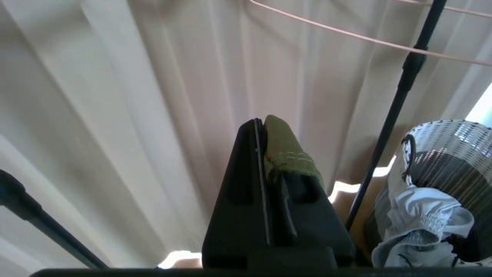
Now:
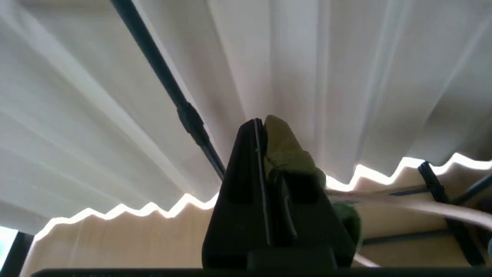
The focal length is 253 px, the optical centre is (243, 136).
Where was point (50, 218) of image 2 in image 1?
out of view
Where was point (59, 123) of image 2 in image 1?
out of view
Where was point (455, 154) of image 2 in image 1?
[336, 182]
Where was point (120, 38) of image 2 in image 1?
out of view
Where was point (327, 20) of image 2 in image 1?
[180, 75]
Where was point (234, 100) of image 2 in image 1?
[101, 163]
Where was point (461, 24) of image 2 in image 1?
[292, 74]
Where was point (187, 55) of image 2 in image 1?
[17, 116]
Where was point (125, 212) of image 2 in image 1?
out of view
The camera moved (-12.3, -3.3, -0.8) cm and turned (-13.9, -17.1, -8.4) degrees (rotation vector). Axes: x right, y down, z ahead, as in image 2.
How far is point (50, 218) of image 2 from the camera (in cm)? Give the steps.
Match in image 1: out of view, so can't triangulate
Depth ≈ 124.4 cm
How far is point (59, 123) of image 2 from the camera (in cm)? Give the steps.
Match in image 1: out of view, so can't triangulate
Depth ≈ 70.8 cm
